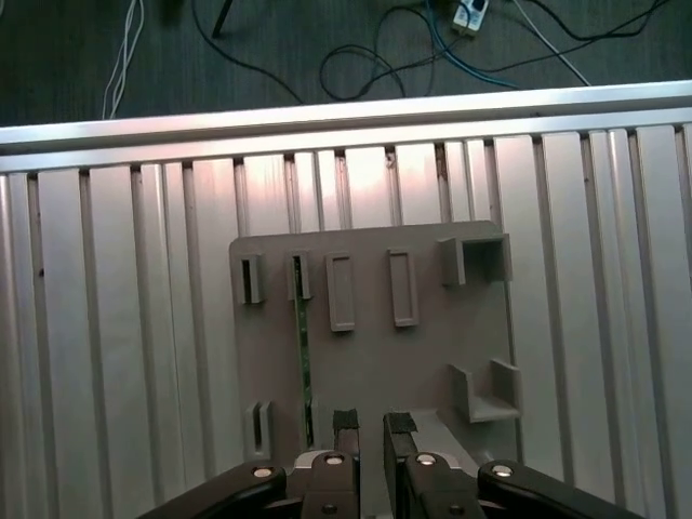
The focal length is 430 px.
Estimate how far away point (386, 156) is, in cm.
34.6
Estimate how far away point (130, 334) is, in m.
0.33
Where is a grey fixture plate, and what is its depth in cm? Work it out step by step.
Location: (409, 329)
Opposite edges: (240, 380), (509, 361)
Size in pixels = √((509 - 240)² + (380 - 361)²) = 270 px
Real size ≈ 20.6 cm
Depth = focal length · real size / size in pixels = 430 · 20.6 / 270 = 32.8 cm
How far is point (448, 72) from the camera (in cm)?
120.2
